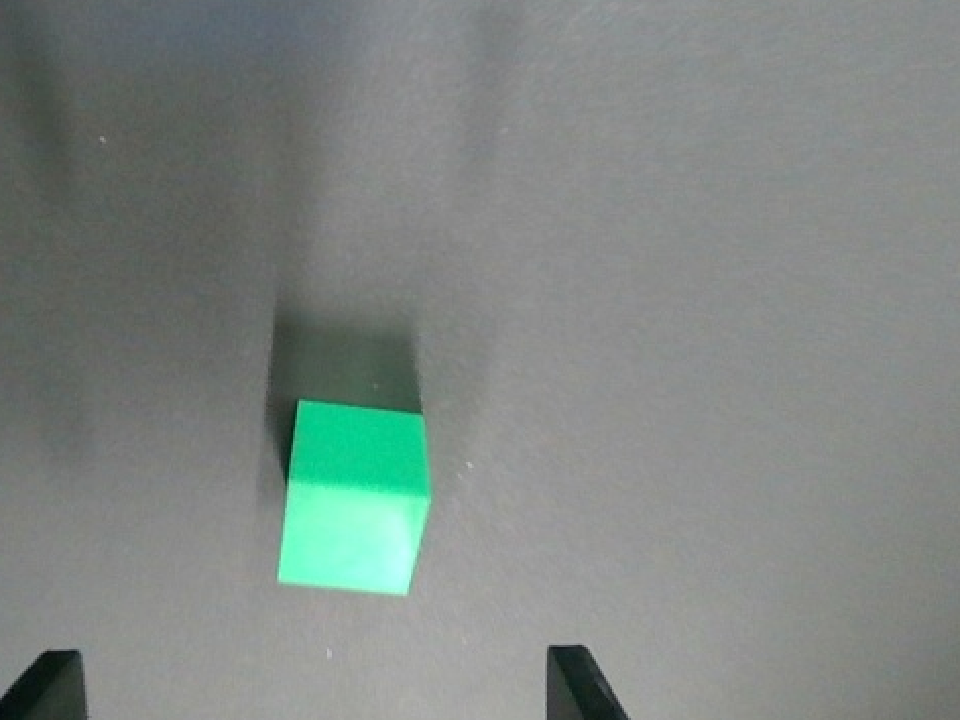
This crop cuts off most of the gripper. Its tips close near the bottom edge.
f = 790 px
- How far left/right must the TCP travel to sit in line with the green cube? Report lengths in millimeters. Format: JSON Positive means left.
- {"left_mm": -8}
- How far forward is the green cube, measured from the fingertips along where the gripper points? Report lengths in millimeters. Format: JSON
- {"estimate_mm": 33}
